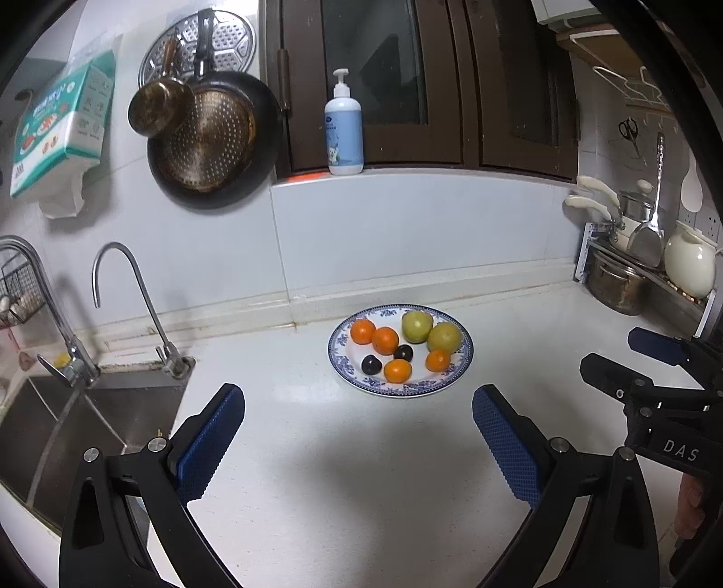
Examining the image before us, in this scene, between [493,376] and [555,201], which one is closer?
[493,376]

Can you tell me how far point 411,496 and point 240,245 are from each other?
432mm

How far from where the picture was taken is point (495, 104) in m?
0.417

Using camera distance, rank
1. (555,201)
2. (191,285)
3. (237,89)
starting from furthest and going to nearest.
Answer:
(555,201) > (191,285) > (237,89)

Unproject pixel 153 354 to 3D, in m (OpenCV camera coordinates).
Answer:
(-0.406, 0.094, 0.437)

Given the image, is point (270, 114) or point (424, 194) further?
point (424, 194)

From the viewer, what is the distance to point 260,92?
0.933ft

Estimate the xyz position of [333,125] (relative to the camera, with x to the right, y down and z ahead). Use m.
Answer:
(-0.039, -0.282, 0.366)

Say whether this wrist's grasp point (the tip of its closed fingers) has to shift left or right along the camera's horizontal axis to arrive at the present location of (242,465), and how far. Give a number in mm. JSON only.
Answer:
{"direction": "left", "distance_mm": 130}

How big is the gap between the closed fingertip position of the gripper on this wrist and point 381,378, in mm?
244

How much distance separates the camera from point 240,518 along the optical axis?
0.199m

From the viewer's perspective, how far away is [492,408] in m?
0.090

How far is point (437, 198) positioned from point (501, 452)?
0.448 m

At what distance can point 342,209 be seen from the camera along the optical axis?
1.410 feet

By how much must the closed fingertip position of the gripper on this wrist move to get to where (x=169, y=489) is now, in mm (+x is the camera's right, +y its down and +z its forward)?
(-47, 11, -84)

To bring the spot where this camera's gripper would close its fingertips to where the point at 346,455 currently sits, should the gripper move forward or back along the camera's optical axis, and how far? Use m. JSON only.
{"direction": "forward", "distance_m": 0.140}

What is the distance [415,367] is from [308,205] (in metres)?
0.296

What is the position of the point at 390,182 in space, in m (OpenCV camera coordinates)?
(0.052, -0.204, 0.421)

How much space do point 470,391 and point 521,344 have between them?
0.149m

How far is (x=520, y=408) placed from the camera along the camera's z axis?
0.965ft

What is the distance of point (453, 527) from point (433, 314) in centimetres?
34.9

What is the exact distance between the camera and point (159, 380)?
0.392m

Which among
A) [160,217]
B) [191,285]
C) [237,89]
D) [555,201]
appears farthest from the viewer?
[555,201]

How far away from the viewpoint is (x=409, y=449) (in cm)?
27.1

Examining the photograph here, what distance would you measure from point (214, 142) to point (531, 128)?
648 mm

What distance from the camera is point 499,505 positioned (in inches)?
7.62
